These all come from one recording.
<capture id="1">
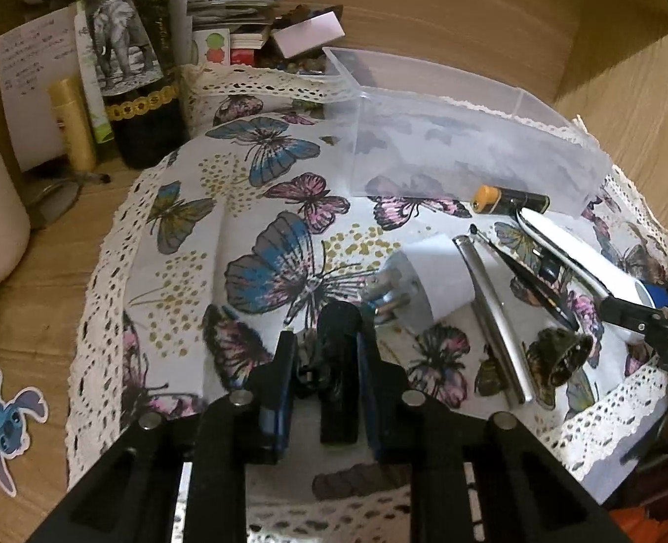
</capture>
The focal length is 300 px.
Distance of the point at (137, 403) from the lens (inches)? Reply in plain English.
Depth: 3.9 inches.
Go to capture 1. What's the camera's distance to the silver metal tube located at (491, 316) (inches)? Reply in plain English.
Close to 5.5 inches.
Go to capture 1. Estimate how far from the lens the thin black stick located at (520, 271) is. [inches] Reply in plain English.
Roughly 5.9 inches.
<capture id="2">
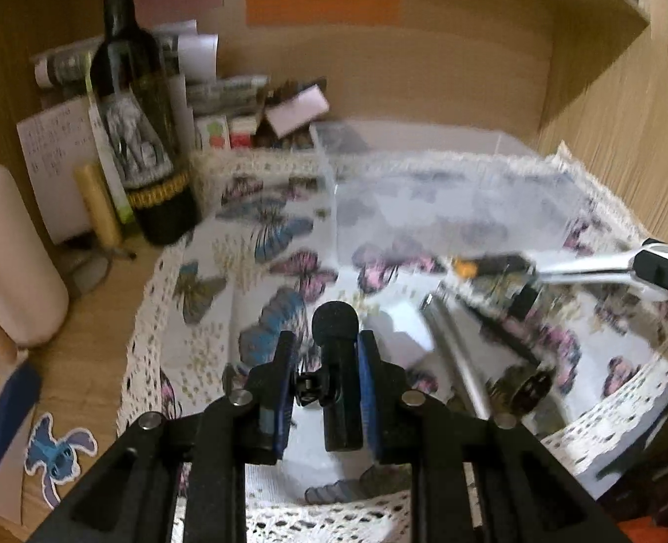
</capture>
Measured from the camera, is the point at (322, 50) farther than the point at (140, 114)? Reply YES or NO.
YES
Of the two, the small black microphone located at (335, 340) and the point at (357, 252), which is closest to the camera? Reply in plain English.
Closer: the small black microphone located at (335, 340)
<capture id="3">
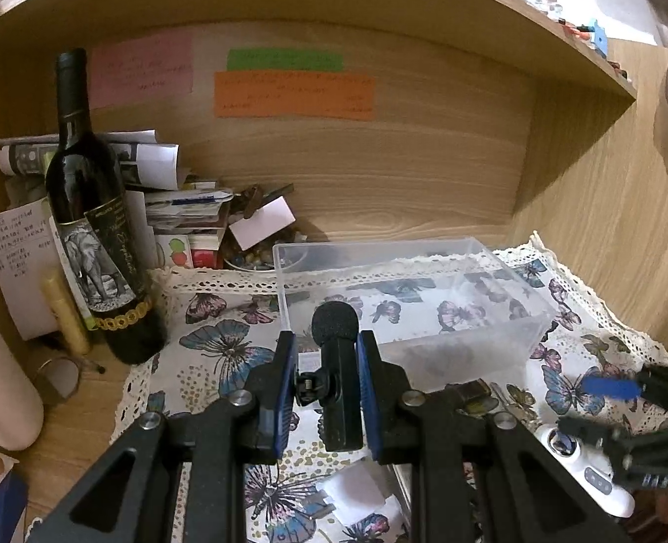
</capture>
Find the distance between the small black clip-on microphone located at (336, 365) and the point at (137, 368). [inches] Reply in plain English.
About 9.6 inches apart.
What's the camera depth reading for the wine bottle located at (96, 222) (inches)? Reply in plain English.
Close to 6.9 inches.
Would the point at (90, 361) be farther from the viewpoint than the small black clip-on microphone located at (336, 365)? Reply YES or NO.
YES
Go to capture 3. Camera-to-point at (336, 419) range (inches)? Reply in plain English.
Looks like 3.8 inches.
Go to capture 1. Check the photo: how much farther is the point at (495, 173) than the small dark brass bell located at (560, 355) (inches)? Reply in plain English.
by 3.1 inches
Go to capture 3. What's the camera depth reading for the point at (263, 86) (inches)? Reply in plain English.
12.5 inches, roughly.
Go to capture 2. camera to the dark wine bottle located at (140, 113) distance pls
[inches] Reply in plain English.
7.2 inches from the camera.
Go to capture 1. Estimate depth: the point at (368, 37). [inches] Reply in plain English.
Somewhere near 12.3 inches.
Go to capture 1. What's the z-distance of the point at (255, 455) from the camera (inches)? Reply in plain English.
I'd say 2.5 inches.
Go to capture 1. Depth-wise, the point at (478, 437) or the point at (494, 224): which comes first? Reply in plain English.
It looks like the point at (478, 437) is nearer.
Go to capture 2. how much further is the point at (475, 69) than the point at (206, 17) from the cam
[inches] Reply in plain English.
The point at (475, 69) is farther by 4.2 inches.
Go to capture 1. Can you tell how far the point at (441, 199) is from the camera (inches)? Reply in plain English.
The camera is 8.2 inches from the point at (441, 199).
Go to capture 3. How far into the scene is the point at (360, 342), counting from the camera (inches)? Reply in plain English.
Close to 4.3 inches.
